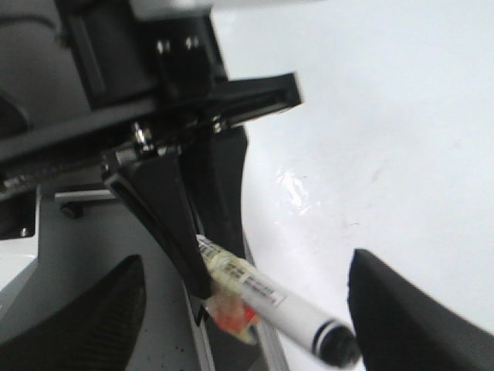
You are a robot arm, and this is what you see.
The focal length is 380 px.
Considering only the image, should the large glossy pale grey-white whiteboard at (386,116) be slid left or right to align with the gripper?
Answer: left
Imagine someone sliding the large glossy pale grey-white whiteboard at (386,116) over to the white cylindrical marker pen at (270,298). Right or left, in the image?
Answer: left
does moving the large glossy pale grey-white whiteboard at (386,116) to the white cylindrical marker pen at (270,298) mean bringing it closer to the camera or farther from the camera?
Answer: closer
